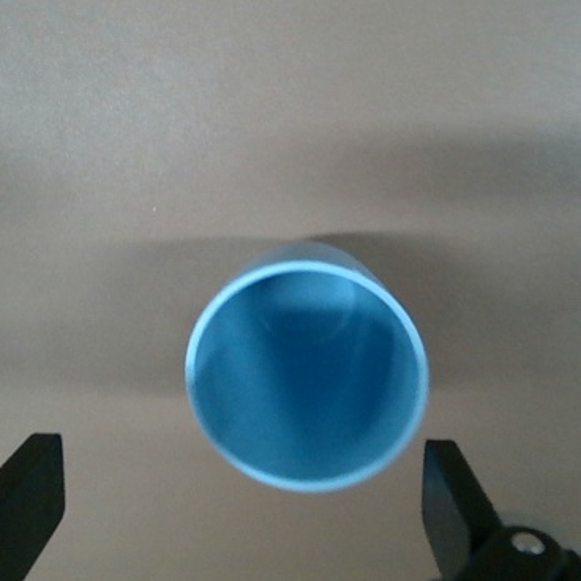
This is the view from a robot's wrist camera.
how far forward must the claw go to be level with the cup
Measure in centimetres. Format: JSON
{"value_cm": 12.1}
How far to the left or right of where the gripper is pointing is the cup (centimetres)? Format: JSON Count right as positive.
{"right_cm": 2.1}
